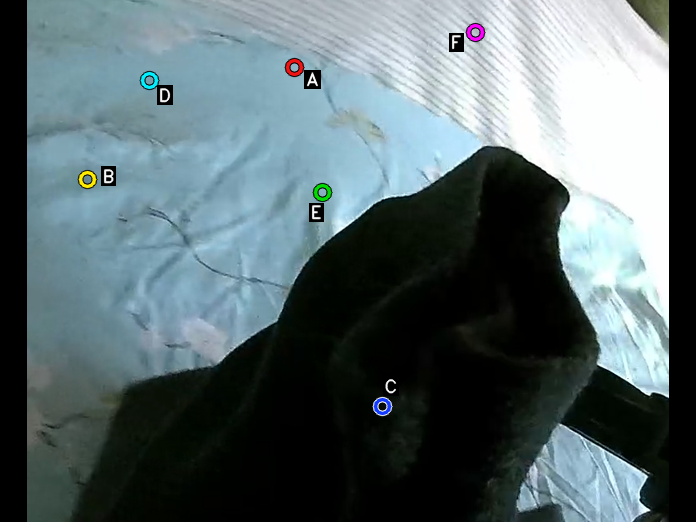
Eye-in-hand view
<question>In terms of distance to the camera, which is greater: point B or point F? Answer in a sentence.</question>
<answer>Seen from the camera, of point B and point F the further one is point F.</answer>
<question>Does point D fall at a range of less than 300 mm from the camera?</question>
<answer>No</answer>
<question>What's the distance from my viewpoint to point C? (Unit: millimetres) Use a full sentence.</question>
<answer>The distance from the camera to point C comes out to 80 mm.</answer>
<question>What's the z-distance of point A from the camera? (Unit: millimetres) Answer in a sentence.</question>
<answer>From the viewpoint of this photo, point A is 522 mm away.</answer>
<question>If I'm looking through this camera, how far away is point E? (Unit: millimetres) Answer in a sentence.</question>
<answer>The distance from the camera to point E is 438 mm.</answer>
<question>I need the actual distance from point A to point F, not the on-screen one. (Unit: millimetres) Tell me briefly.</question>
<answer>Straight-line distance, point A to point F: 210 mm.</answer>
